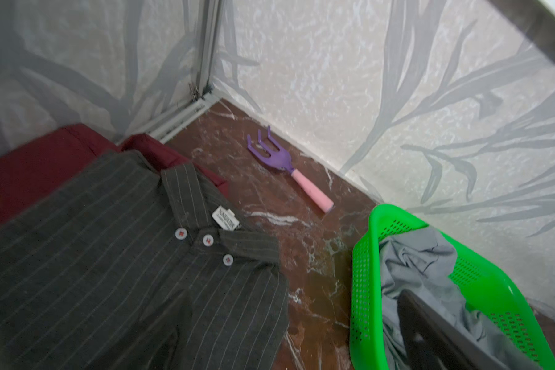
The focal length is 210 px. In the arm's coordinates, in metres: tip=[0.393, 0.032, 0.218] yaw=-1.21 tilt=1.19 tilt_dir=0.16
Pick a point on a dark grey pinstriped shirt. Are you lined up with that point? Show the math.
Dark grey pinstriped shirt: pixel (111, 256)
Where the gripper would land if lowered straight down: (222, 336)
Error right in the image ~ -0.109 m
Error up in the image ~ 0.051 m
Image right, in the arm's axes = (cos(yaw), sin(yaw)) = (cos(-1.21), sin(-1.21)) = (0.353, -0.936)
Image up, in the arm's axes = (-sin(yaw), cos(yaw)) = (0.936, 0.353)
Move = error right * image right + error up * image up = -0.109 * (0.353, -0.936) + 0.051 * (0.936, 0.353) = (0.009, 0.120) m
Goal = tip + move = (0.393, 0.032) + (0.009, 0.120) = (0.402, 0.152) m
Length of the move = sqrt(0.009**2 + 0.120**2) = 0.120 m
Lined up (within 0.02 m)? 0.120 >= 0.02, so no
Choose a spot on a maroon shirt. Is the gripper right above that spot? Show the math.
Maroon shirt: pixel (48, 153)
Where the gripper would land if lowered straight down: (222, 336)
Error right in the image ~ -0.224 m
Error up in the image ~ 0.160 m
Image right, in the arm's axes = (cos(yaw), sin(yaw)) = (cos(-1.21), sin(-1.21)) = (0.353, -0.936)
Image up, in the arm's axes = (-sin(yaw), cos(yaw)) = (0.936, 0.353)
Move = error right * image right + error up * image up = -0.224 * (0.353, -0.936) + 0.160 * (0.936, 0.353) = (0.071, 0.266) m
Goal = tip + move = (0.393, 0.032) + (0.071, 0.266) = (0.464, 0.298) m
Length of the move = sqrt(0.071**2 + 0.266**2) = 0.275 m
Lined up (within 0.02 m)? 0.275 >= 0.02, so no
